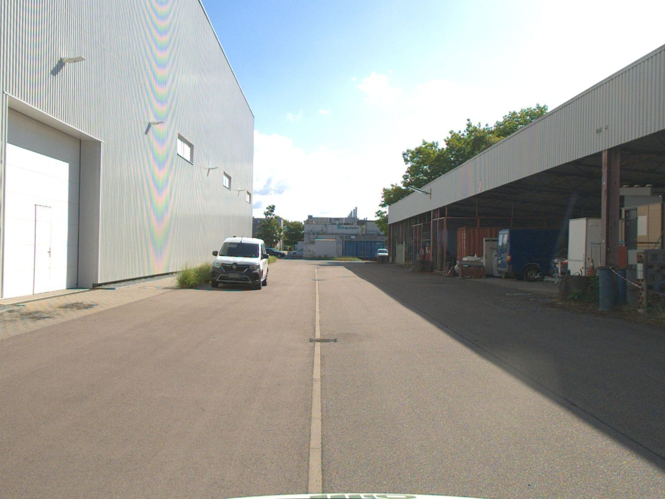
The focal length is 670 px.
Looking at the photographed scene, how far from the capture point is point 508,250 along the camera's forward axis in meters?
30.2

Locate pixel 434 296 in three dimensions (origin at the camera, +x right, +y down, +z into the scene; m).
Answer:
(3.23, 1.42, 21.37)

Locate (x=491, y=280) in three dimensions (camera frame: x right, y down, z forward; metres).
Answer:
(7.19, 1.34, 30.34)

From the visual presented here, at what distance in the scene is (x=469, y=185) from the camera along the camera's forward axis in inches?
1306

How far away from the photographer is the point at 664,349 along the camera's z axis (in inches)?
394

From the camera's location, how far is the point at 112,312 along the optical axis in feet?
47.3

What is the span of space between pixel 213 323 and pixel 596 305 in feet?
31.1

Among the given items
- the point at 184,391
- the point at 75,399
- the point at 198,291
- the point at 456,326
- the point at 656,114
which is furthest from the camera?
the point at 198,291

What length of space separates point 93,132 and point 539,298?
1405 centimetres

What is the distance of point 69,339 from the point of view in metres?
10.5

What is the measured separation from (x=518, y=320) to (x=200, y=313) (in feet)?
23.0

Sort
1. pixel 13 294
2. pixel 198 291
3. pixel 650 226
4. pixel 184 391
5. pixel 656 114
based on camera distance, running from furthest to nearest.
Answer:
pixel 198 291
pixel 650 226
pixel 13 294
pixel 656 114
pixel 184 391

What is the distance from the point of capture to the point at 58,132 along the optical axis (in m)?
19.1

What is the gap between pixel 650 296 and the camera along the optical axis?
598 inches

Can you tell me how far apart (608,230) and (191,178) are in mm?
23638

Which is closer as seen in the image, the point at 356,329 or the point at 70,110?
the point at 356,329

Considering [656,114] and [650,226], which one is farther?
[650,226]

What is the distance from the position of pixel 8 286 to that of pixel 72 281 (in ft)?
13.9

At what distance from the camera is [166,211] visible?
98.7ft

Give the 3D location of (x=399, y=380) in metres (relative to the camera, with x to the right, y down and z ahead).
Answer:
(0.81, 1.50, 8.11)

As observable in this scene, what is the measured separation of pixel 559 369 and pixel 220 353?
4.70 m

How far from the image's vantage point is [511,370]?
8498 millimetres

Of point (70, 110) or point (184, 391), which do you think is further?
point (70, 110)
